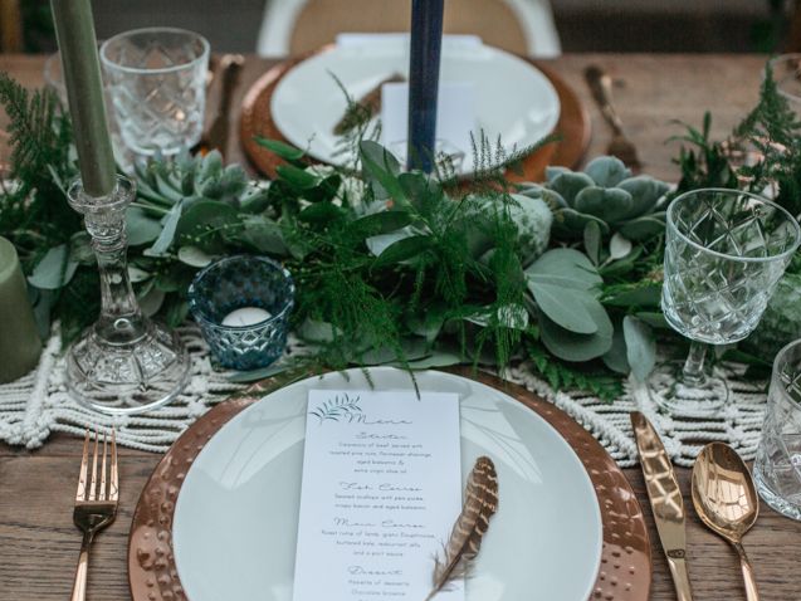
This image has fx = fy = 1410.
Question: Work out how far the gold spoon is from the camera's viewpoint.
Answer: 92.6 cm

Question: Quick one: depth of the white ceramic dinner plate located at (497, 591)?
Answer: 87.2 cm

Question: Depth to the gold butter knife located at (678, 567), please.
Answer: 89.1 cm

